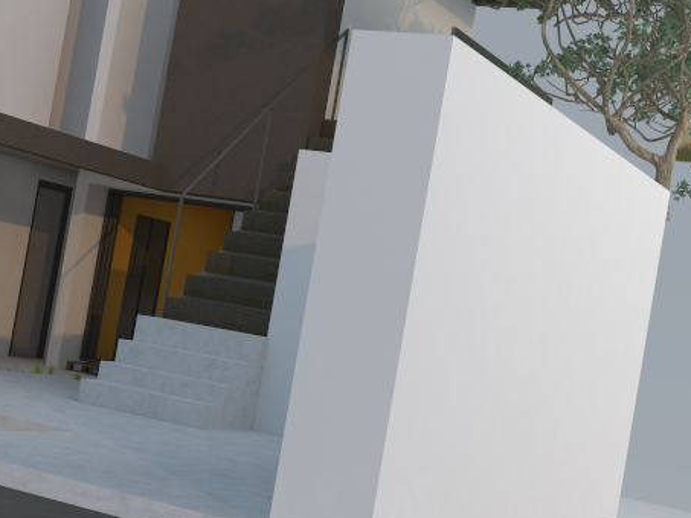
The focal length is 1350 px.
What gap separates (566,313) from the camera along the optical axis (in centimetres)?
775

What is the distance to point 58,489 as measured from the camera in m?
6.40

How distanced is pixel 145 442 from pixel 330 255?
3.01m

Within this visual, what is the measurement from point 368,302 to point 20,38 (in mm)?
9781

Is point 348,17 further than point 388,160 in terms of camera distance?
Yes

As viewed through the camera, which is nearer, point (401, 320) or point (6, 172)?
point (401, 320)

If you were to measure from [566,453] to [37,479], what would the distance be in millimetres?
3279

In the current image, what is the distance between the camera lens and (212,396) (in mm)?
10116

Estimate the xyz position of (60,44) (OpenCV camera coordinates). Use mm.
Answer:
(-3204, -2404, 15119)

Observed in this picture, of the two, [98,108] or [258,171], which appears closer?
[258,171]

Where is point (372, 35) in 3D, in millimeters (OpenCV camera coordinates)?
(120, -981, 5945)

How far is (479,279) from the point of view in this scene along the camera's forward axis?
6.44 metres

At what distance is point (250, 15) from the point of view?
13547mm

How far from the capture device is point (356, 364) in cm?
580

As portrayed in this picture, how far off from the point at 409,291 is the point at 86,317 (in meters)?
9.64

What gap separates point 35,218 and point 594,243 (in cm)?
872

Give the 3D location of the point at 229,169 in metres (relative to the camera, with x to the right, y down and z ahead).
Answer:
(-1.16, -0.89, 13.45)

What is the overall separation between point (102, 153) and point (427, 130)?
24.9 ft

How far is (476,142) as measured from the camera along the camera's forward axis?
20.2 feet

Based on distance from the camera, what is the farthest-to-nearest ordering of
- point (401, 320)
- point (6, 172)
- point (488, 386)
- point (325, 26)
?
1. point (6, 172)
2. point (325, 26)
3. point (488, 386)
4. point (401, 320)

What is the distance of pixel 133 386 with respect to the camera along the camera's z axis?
34.3ft

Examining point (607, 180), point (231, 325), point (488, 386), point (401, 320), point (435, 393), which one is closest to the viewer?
point (401, 320)

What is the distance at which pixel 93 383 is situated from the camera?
10.4 m
